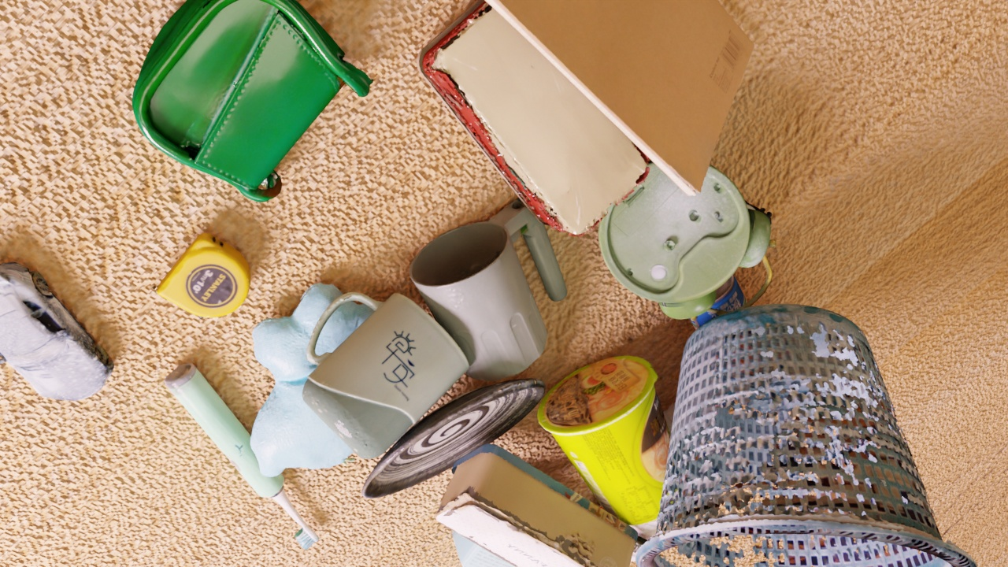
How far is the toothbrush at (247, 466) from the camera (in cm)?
62.9
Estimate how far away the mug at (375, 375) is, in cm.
55.5
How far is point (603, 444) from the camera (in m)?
0.60
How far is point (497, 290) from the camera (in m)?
0.55
